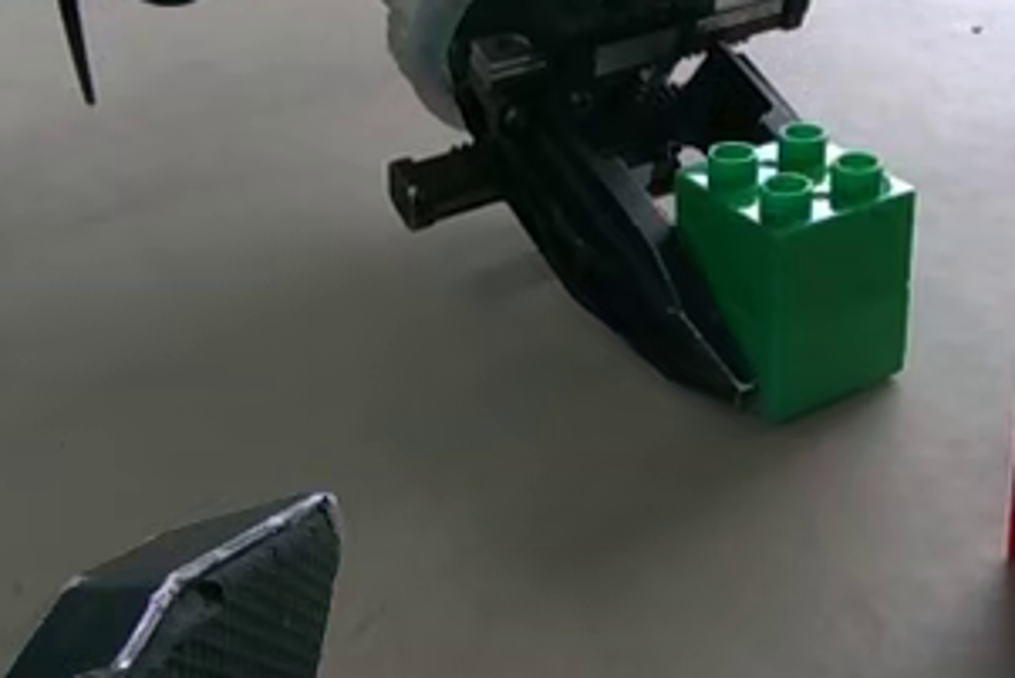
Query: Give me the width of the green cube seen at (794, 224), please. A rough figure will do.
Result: 38 millimetres
